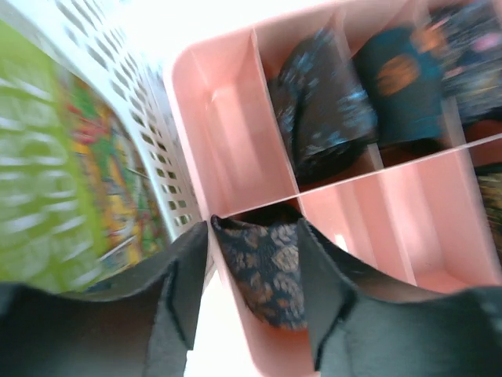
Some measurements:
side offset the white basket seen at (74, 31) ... 9.0 centimetres left.
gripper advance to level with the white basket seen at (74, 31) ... 7.9 centimetres.
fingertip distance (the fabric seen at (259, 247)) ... 4.0 centimetres.
